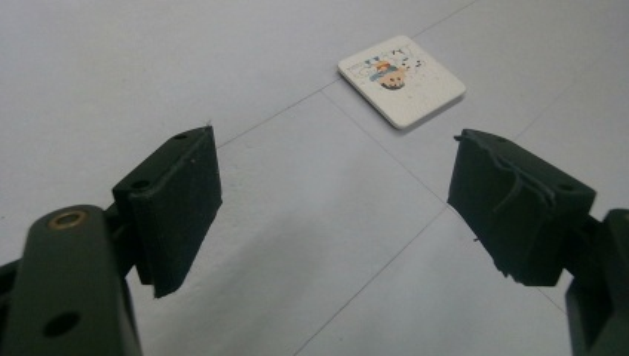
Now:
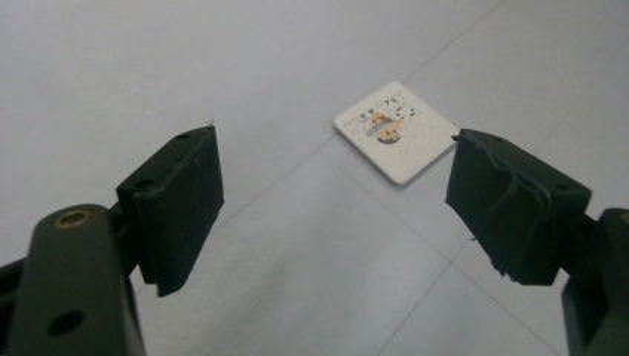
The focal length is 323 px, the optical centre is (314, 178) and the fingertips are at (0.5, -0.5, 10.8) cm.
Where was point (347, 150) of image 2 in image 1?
[349, 92]
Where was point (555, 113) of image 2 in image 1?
[562, 81]
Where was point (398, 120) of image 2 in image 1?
[403, 69]
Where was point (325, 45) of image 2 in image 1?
out of view
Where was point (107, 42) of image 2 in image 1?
out of view
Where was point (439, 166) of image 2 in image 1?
[443, 117]
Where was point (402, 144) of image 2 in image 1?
[406, 91]
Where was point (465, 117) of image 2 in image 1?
[470, 75]
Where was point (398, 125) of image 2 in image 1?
[403, 74]
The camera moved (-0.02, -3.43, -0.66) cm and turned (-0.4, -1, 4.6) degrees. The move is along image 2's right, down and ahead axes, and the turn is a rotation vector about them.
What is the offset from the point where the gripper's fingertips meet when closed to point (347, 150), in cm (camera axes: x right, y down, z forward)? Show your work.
Match in image 1: (349, 92)
Lens distortion: small
With the camera's turn undone = (349, 92) rotated by (0.4, 1, -4.6) degrees = (348, 87)
Shift in y = 87 − 150 = -63 px
Pixels from centre = 87 − 178 = -91 px
Depth = (focal length × move down − pixels from centre × move ahead) / shift = (323 × (-3.43) − (-91) × (-0.66)) / (-63) = (-1107.89 − 60.06) / (-63) = -1167.95 / (-63) = 18.5 cm
Right of the camera = (x − centre x) × depth / focal length = (347 − 314) × 18.5 / 323 = 1.9 cm
Down from the camera = (y − centre y) × depth / focal length = (150 − 178) × 18.5 / 323 = -1.6 cm
Offset = (right, down, depth) − fingertips = (1.9, -1.6, 18.5) − (0.5, -0.5, 10.8) = (1.4, -1.1, 7.7) cm
Between the fingers? no
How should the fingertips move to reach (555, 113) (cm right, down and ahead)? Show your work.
Match in image 1: (562, 81)
Lens distortion: small
With the camera's turn undone = (562, 81) rotated by (0.4, 1, -4.6) degrees = (563, 57)
Shift in y = 57 − 113 = -56 px
Pixels from centre = 57 − 178 = -121 px
Depth = (focal length × move down − pixels from centre × move ahead) / shift = (323 × (-3.43) − (-121) × (-0.66)) / (-56) = (-1107.89 − 79.86) / (-56) = -1187.75 / (-56) = 21.2 cm
Right of the camera ≈ 16.0 cm
Down from the camera ≈ -4.3 cm
Offset = (right, down, depth) − fingertips = (16.0, -4.3, 21.2) − (0.5, -0.5, 10.8) = (15.5, -3.8, 10.4) cm
Between the fingers? no
